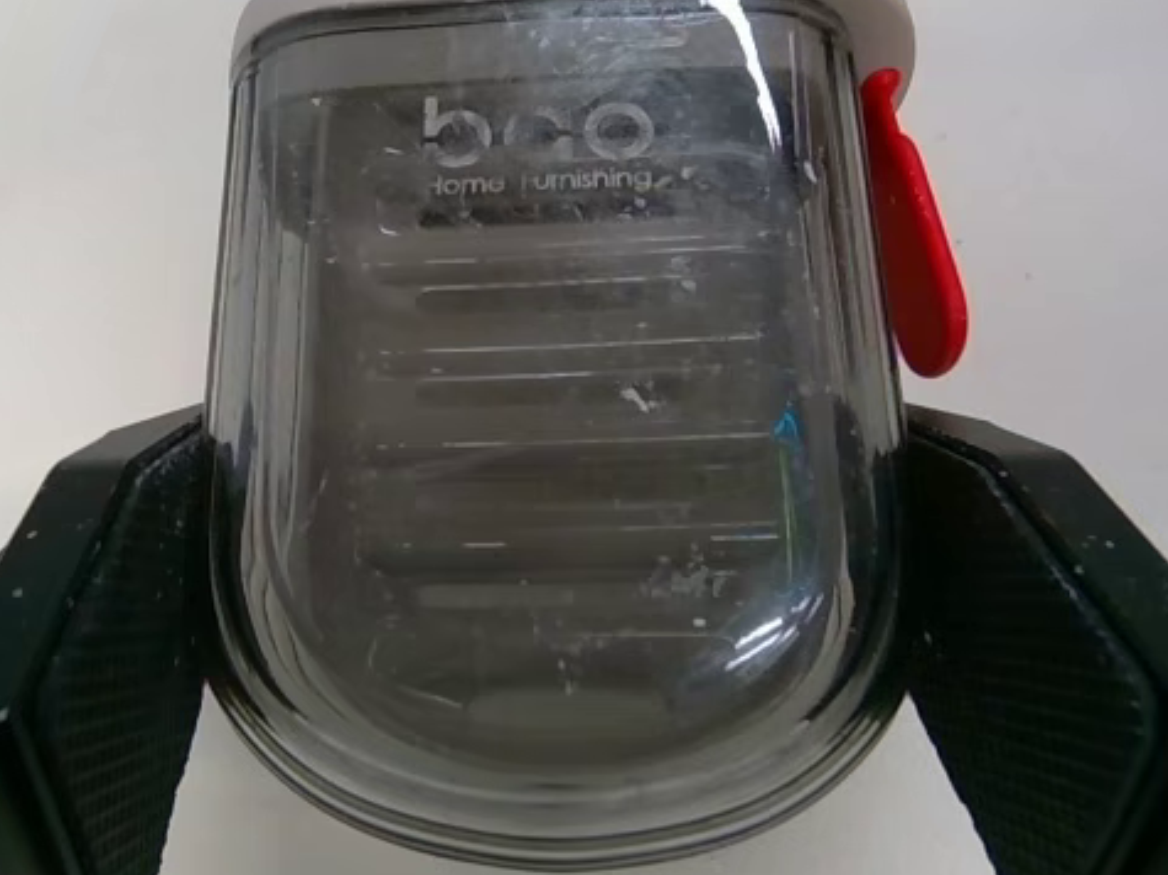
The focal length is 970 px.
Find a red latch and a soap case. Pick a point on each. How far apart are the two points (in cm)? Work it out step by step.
Red latch: at (911, 249), depth: about 9.6 cm
Soap case: at (556, 507), depth: about 8.2 cm
Gap across the image: about 4.4 cm
Depth gap = 9.6 - 8.2 = 1.4 cm
Distance = sqrt(gap across the image^2 + depth gap^2) = sqrt(4.4^2 + 1.4^2) = 4.6 cm
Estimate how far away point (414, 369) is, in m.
0.086
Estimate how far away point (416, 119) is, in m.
0.092
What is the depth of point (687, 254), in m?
0.086
